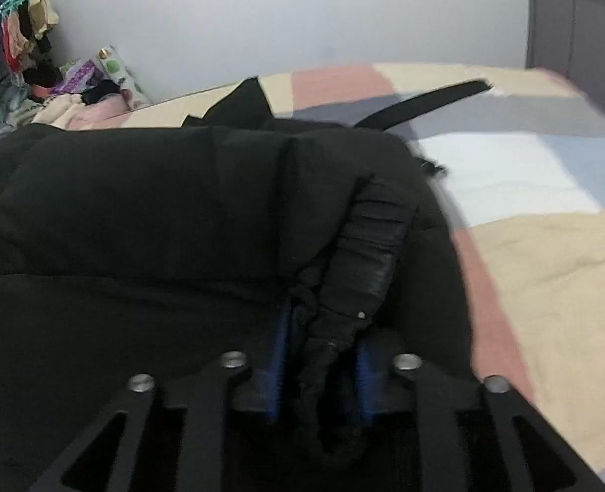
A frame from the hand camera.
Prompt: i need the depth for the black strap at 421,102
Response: Maybe 40.3cm.

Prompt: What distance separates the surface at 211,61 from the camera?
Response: Roughly 143.1cm from the viewpoint.

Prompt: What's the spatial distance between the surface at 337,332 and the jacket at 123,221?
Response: Around 10.2cm, point to point.

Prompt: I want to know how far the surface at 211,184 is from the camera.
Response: Close to 11.7cm.

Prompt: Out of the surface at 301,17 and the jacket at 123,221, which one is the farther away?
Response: Probably the surface at 301,17.

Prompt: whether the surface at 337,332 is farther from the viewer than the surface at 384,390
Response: yes

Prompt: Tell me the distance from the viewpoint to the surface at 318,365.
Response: Maybe 9.1cm.

